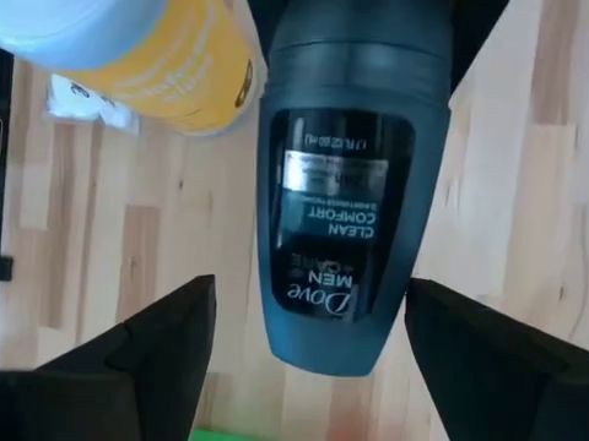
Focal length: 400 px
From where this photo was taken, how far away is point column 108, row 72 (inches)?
Around 7.8 in.

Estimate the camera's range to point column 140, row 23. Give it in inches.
7.1 in, roughly.

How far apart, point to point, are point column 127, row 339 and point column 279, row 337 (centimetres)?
Somewhere around 4.7 cm.

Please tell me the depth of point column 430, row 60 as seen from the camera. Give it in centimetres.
Estimated at 8.7 cm.

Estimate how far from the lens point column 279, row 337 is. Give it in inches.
Looks like 4.2 in.

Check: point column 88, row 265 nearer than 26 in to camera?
yes

